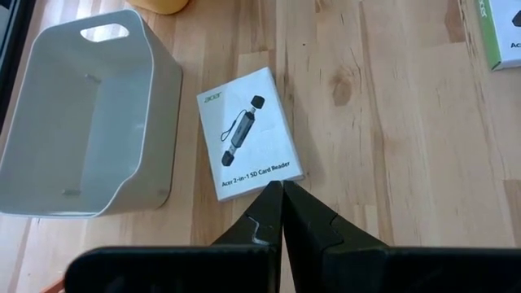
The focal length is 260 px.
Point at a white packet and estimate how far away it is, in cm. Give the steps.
Position in the image: (248, 134)
Opposite edges: (207, 145), (286, 122)
Size in pixels = sqrt((286 - 207)^2 + (145 - 122)^2) = 82 px
Real size: about 8.3 cm
Depth = focal length * real size / size in pixels = 260 * 8.3 / 82 = 26.3 cm
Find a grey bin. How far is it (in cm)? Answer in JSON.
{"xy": [82, 122], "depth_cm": 32.6}
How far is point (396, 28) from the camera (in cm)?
26.3
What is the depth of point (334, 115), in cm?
25.7
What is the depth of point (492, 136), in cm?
21.8
